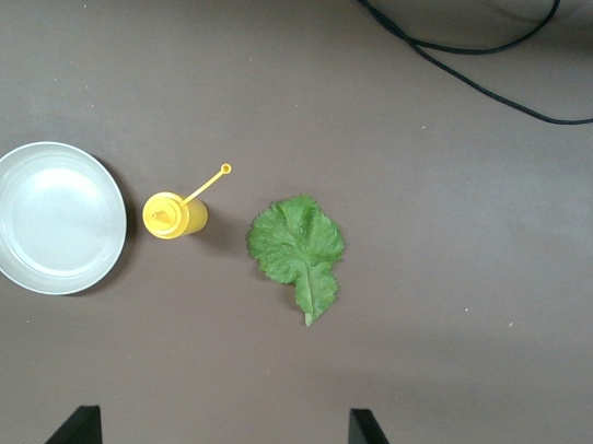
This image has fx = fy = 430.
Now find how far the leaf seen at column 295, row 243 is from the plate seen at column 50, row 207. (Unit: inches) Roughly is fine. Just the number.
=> 13
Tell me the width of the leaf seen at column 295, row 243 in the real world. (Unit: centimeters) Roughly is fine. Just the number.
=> 14
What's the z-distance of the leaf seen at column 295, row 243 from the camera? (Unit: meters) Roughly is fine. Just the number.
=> 0.55
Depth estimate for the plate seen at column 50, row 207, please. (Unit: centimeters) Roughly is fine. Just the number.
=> 57
